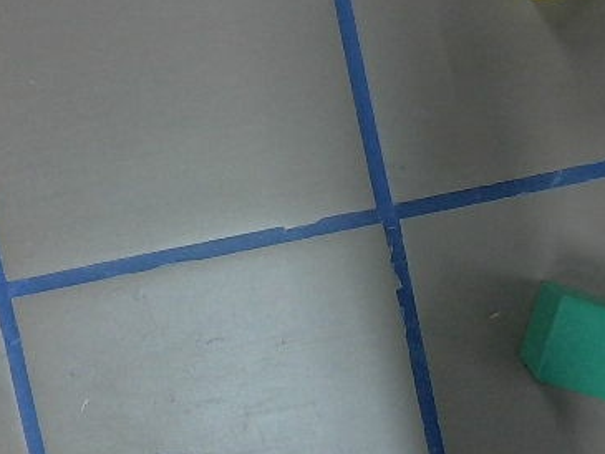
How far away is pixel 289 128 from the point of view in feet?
1.502

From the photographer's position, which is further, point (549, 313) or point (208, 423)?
point (208, 423)

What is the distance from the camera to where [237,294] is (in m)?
0.470

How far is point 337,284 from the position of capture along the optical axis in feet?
1.525

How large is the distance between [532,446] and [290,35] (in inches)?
11.37

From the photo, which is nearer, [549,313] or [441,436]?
[549,313]

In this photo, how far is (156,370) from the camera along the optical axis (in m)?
0.478

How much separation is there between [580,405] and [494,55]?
0.716 ft

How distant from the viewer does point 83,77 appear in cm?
46.3

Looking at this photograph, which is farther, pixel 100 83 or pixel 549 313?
pixel 100 83

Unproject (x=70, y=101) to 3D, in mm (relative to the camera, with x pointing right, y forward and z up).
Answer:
(-137, 465, 75)

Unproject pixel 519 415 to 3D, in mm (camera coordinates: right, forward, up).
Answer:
(132, 465, -115)

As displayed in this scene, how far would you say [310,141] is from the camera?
1.501ft

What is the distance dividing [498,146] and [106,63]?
23.7 centimetres

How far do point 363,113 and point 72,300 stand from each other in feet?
0.684

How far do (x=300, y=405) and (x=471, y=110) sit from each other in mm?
206

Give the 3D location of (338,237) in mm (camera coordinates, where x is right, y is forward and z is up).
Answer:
(22, 462, -6)

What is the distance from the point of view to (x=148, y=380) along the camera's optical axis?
1.571 ft

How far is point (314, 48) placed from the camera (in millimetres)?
452

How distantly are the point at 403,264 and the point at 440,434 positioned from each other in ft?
0.352

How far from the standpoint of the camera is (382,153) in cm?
45.5
